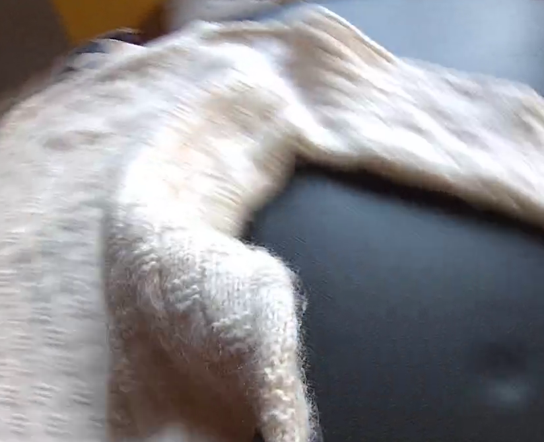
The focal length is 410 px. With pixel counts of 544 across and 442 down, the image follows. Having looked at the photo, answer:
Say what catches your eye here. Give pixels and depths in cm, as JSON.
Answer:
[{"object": "sweater", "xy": [43, 276], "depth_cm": 24.6}]

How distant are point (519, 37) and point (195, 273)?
1.320 feet

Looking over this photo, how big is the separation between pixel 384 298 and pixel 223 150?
0.423ft

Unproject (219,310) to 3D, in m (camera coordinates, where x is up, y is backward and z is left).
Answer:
(-0.026, -0.119, 0.016)

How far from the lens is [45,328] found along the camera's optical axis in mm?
217

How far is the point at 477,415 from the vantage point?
0.147 m

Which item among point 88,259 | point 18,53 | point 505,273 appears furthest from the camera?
point 18,53

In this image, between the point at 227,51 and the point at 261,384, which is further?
the point at 227,51

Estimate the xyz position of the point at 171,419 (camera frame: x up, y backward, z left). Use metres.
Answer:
(-0.073, -0.137, 0.039)

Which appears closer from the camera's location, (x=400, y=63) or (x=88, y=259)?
(x=88, y=259)

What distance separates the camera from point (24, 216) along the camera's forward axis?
0.303m

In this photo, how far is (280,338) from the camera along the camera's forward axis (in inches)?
4.18

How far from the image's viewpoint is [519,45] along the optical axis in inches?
12.69

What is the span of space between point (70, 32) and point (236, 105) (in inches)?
35.98

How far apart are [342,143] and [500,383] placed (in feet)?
0.547

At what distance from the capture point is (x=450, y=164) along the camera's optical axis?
228 mm

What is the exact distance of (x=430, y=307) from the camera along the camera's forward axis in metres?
0.185

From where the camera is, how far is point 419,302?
18.8 centimetres
